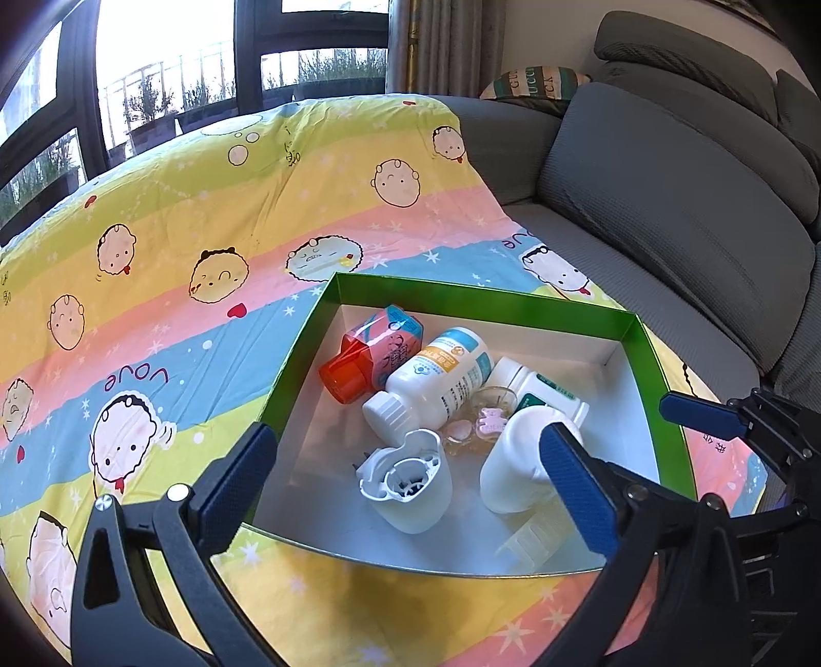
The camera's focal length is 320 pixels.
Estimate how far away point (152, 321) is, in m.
0.306
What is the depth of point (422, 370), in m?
0.210
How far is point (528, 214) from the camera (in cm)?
60.3
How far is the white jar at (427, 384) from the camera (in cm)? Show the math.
Real span ≈ 4.8 cm
Opposite edges: (408, 361), (452, 415)
Span in pixels = √((452 − 408)² + (415 − 361)²) = 70 px
Depth = focal length × real span / span in pixels = 320 × 4.8 / 70 = 21.9 cm
